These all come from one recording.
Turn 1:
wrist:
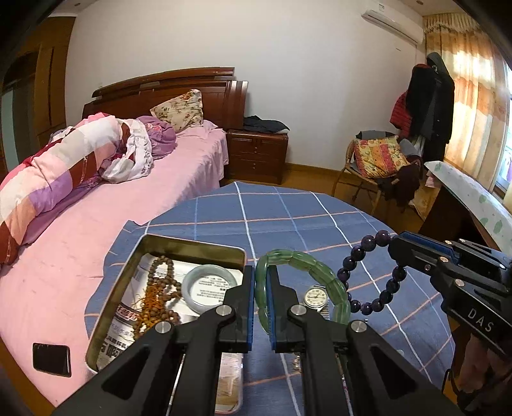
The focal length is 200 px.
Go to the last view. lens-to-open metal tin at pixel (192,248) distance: 25.5 centimeters.
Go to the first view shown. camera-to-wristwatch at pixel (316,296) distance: 23.9 centimeters.
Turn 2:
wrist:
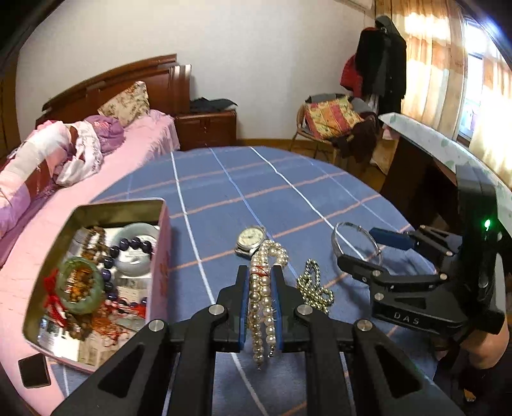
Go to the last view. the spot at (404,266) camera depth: 20.5 centimeters.
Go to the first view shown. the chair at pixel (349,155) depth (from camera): 137.0 centimeters.
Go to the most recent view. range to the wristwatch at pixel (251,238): 22.4 centimeters.
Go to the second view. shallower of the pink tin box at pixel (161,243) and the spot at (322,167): The pink tin box at pixel (161,243).
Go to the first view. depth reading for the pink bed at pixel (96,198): 61.6 centimeters.
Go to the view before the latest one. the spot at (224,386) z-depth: 14.4 centimeters.
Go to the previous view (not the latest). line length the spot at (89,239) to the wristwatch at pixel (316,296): 63.1 centimeters.
